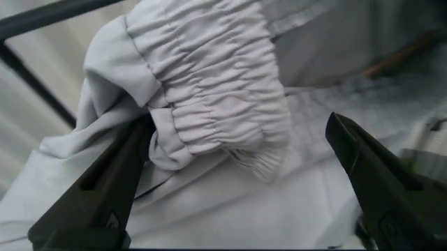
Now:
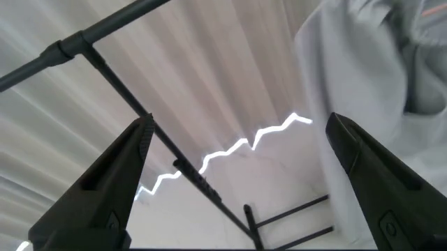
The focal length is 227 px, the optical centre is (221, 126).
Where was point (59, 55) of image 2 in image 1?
out of view
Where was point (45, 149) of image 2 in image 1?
out of view
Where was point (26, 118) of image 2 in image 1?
out of view
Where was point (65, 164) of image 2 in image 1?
out of view
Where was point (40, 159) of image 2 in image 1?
out of view
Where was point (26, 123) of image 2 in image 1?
out of view
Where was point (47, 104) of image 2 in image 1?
out of view
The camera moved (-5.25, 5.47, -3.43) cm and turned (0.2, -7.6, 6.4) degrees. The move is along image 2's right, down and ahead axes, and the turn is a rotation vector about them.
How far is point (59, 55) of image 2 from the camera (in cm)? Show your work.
Same point in image 1: out of view, so can't triangulate
Estimated depth ≈ 39.3 cm
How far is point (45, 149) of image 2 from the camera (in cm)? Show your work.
Same point in image 1: out of view, so can't triangulate
Estimated depth ≈ 120.1 cm
